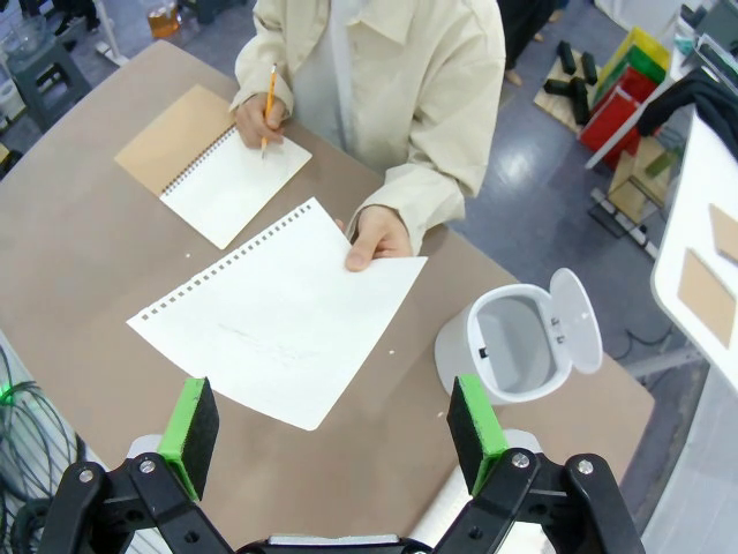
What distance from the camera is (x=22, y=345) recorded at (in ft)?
1.581

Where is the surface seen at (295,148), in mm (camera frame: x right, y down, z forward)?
(-118, -223, 641)

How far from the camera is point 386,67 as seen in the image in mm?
533

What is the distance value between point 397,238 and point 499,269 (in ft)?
0.923

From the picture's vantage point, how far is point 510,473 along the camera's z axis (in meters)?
0.090

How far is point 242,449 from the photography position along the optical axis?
19.58 inches

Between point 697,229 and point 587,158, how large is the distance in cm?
131.1

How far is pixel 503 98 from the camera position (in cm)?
194.4

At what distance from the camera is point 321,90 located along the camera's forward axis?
649 millimetres

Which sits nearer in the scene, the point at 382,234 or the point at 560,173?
the point at 382,234

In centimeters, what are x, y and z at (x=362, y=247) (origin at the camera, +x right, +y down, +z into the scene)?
(-0.6, -3.5, 37.1)

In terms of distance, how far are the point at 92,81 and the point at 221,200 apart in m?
1.838

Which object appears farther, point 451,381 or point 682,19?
point 682,19

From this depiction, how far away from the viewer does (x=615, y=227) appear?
5.920ft

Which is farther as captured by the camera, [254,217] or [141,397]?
[254,217]

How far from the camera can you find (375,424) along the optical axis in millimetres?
531

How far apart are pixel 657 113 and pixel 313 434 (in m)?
1.536
